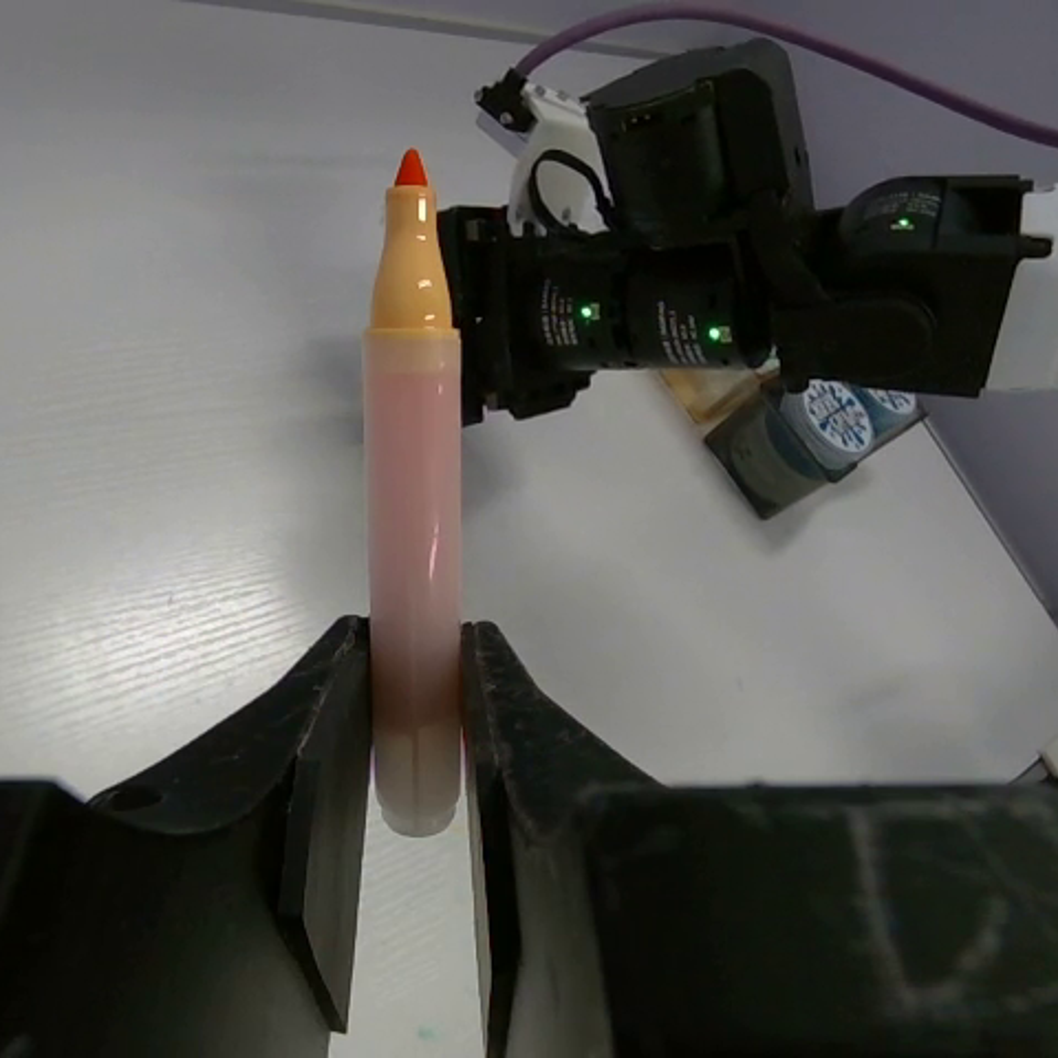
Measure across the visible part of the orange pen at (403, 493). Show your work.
Actual span ≈ 1.3 cm
Edge pixels: (369, 493), (459, 493)
Span in the image = 459 - 369 = 90 px
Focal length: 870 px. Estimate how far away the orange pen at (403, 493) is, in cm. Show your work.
Distance = focal length · actual span / span in the image = 870 · 1.3 / 90 = 12.6 cm
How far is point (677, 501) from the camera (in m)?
0.565
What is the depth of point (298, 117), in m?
0.564
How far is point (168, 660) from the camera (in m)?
0.374
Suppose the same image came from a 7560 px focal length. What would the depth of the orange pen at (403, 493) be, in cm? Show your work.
Distance = focal length · actual span / span in the image = 7560 · 1.3 / 90 = 109.2 cm
